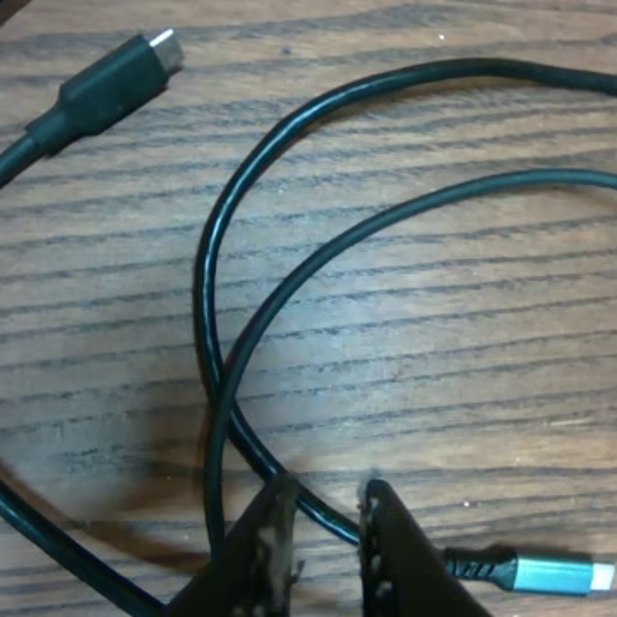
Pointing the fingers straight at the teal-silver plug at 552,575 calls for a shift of 54mm right and 46mm down.
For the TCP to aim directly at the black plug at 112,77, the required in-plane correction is 51mm left and 64mm up.
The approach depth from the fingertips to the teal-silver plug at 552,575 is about 23mm.
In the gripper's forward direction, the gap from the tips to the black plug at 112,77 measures 69mm.
